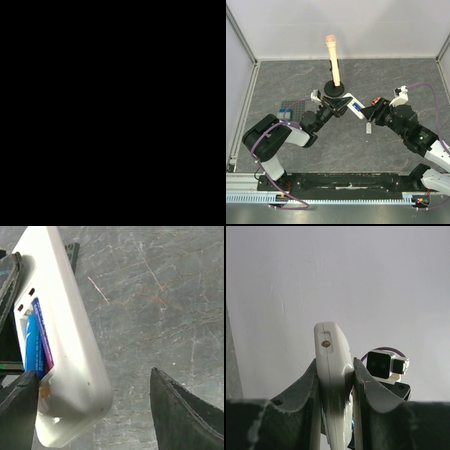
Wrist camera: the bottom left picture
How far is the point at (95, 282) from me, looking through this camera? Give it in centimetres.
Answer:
48.9 centimetres
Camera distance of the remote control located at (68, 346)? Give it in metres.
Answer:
0.147 metres
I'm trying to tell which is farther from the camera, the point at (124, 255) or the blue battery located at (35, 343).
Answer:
the point at (124, 255)
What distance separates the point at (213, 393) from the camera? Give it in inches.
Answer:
13.4 inches
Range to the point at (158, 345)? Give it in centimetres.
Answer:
39.5 centimetres
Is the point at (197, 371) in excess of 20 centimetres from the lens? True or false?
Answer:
true
